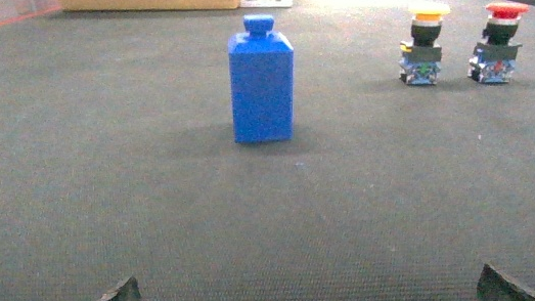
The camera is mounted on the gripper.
Prompt: Any idea how wide the blue bin near (259, 52) is? Report lengths in millimetres. No need to be exact.
Response: around 45 mm

Prompt: Can you tell how far the blue bin near (259, 52) is from the camera? Report lengths in millimetres. No need to be exact.
Response: around 289 mm

